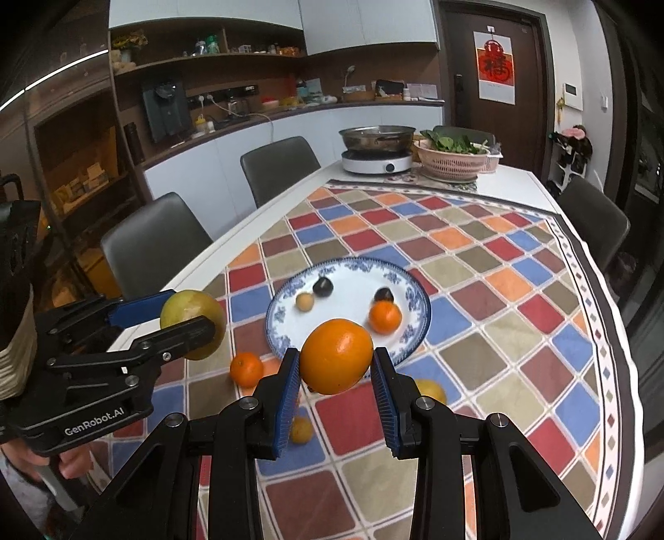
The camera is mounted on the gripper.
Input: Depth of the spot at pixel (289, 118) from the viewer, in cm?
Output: 133.8
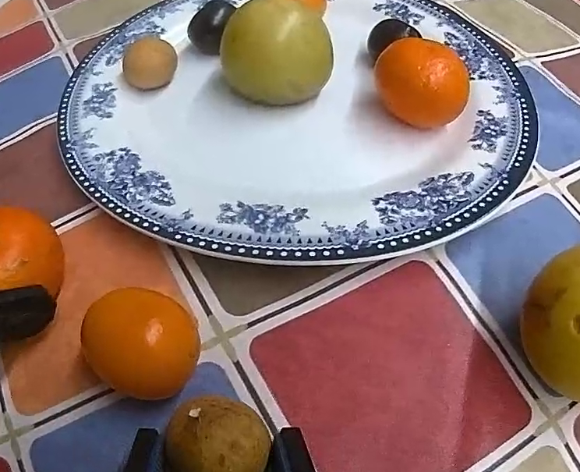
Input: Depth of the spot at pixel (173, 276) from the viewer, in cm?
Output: 15.9
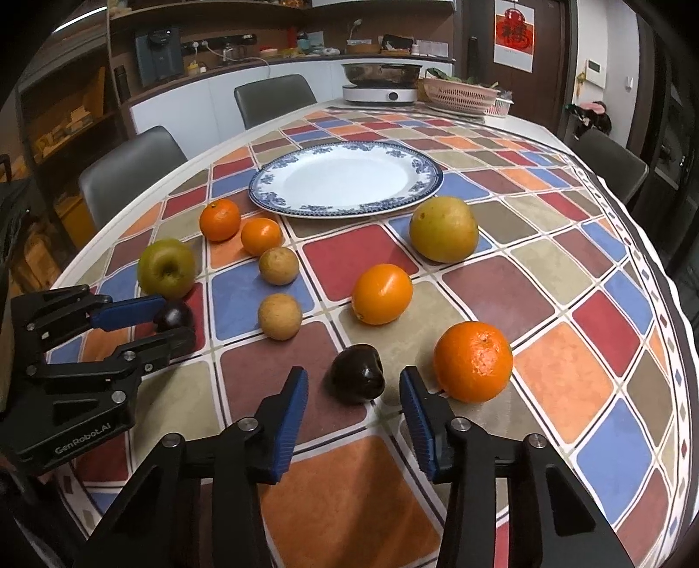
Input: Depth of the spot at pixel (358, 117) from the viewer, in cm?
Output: 54.0
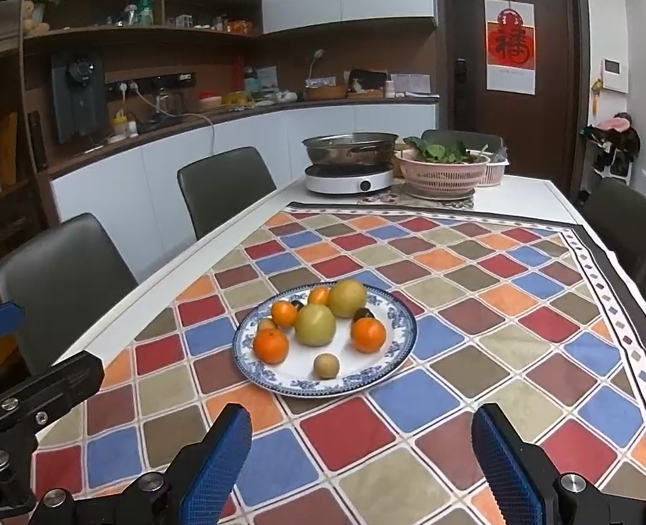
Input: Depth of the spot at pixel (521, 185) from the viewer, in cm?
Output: 102.3
